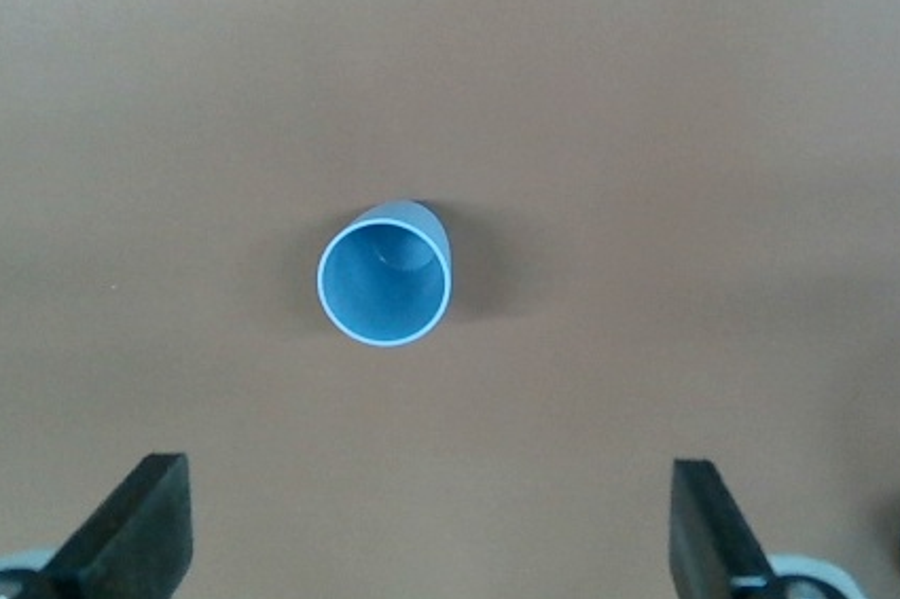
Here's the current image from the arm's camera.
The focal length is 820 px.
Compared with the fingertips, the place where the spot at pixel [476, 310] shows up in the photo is higher.
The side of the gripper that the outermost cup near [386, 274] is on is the left.
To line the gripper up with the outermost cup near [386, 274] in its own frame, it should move 6.0 centimeters left and 5.4 centimeters down.
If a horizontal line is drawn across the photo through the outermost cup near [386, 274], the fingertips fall below it.
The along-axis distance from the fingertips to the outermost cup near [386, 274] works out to 41.3 centimeters.
